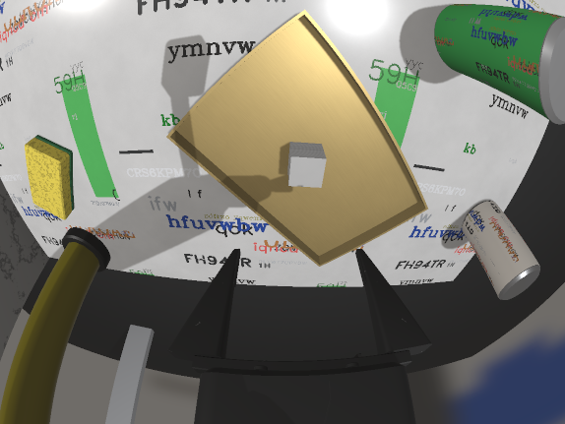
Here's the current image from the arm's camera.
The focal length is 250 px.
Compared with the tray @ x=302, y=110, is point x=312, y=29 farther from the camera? no
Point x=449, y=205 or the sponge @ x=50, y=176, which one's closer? sponge @ x=50, y=176
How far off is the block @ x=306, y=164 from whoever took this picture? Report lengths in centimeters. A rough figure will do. 20
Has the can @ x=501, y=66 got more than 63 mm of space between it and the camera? yes
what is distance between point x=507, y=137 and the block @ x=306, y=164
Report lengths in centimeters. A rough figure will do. 25
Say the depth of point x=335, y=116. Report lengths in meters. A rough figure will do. 0.20
